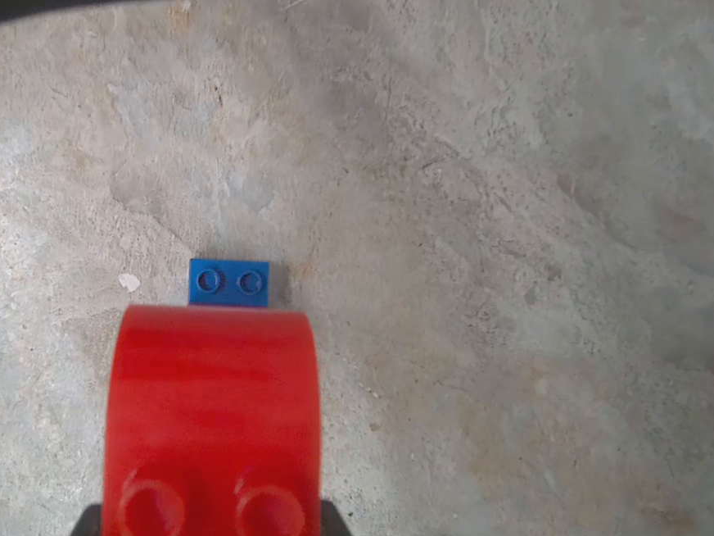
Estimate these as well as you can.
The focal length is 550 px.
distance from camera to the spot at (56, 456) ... 8.7 inches.
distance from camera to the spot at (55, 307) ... 8.6 inches.
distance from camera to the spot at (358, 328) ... 9.7 inches.
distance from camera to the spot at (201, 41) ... 8.9 inches.
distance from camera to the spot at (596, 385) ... 10.7 inches.
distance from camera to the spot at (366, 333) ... 9.8 inches.
